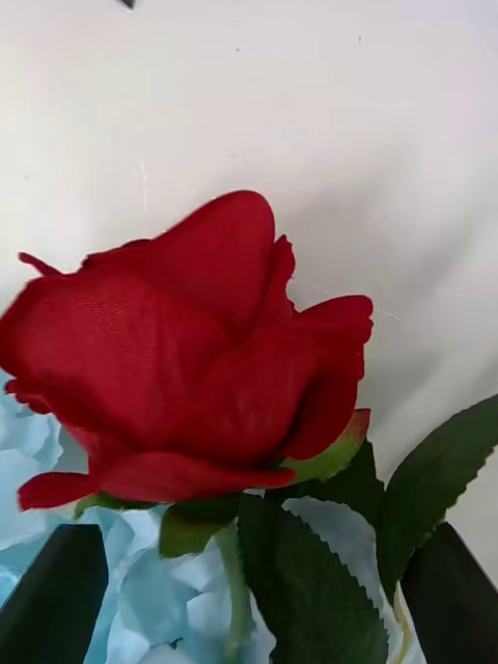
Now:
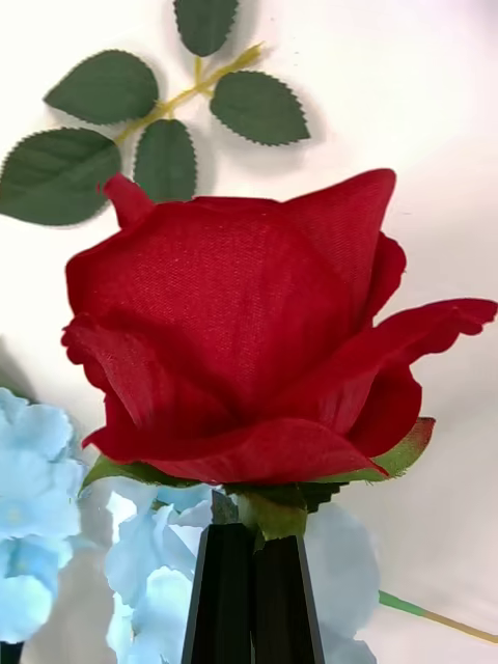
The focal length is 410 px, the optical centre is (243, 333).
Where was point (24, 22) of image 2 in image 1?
out of view
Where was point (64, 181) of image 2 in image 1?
out of view
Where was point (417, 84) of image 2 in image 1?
out of view
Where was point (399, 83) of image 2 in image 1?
out of view
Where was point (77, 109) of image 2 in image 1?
out of view
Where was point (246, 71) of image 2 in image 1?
out of view
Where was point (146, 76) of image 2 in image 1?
out of view
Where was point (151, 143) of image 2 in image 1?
out of view
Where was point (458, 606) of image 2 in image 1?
out of view
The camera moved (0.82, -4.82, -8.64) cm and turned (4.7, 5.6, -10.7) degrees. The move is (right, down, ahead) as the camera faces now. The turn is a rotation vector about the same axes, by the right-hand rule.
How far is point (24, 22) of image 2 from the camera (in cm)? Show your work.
Same point in image 1: out of view, so can't triangulate
Estimated depth ≈ 18.7 cm
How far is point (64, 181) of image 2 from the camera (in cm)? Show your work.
Same point in image 1: out of view, so can't triangulate
Estimated depth ≈ 19.6 cm
